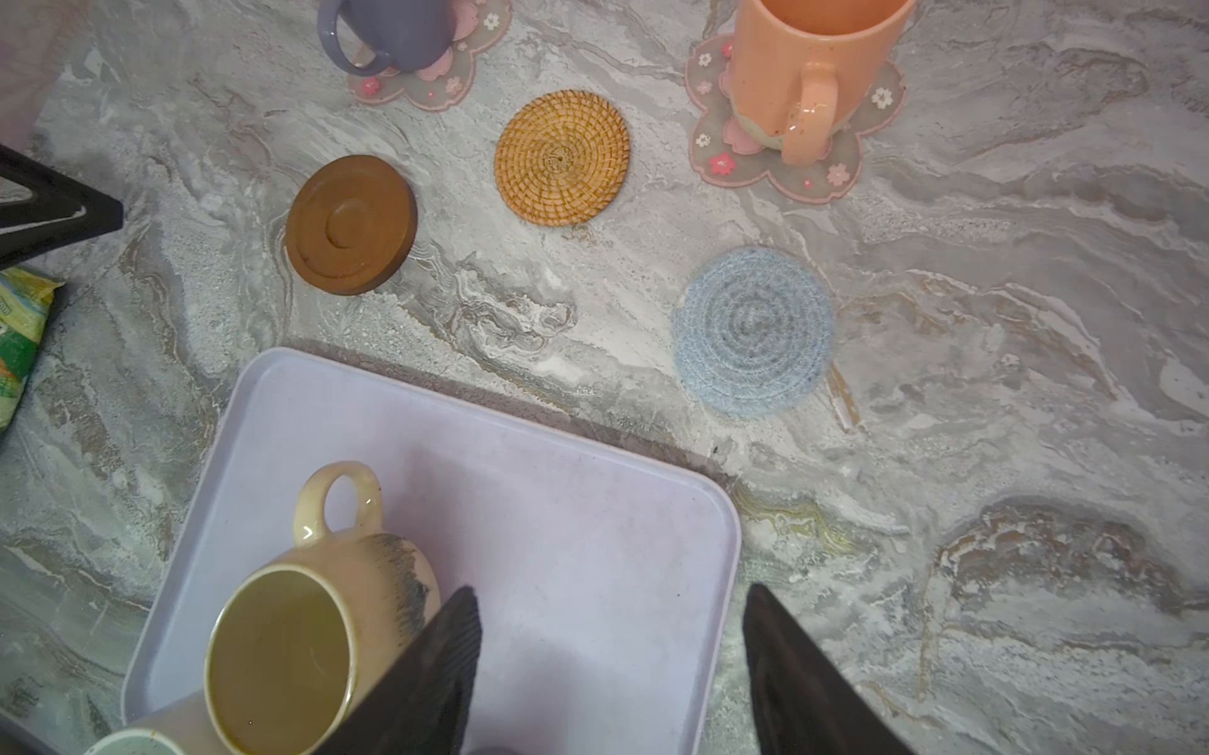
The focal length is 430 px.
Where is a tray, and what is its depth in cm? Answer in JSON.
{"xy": [589, 538], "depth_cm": 27.9}
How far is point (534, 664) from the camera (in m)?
0.27
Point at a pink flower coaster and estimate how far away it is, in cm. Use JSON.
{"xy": [728, 155], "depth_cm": 31.2}
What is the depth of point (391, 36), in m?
0.33
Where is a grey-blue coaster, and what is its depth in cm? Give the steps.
Location: (753, 323)
Edge pixels: (699, 397), (807, 269)
Apparent span = sqrt((807 - 699)^2 + (397 - 269)^2) = 167 px
Actual span: about 10.9 cm
Distance from the camera = focal length * actual span / apparent span = 430 * 10.9 / 167 = 28.1 cm
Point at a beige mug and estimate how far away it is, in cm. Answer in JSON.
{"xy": [371, 596], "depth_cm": 21.7}
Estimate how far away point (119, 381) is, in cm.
35.9
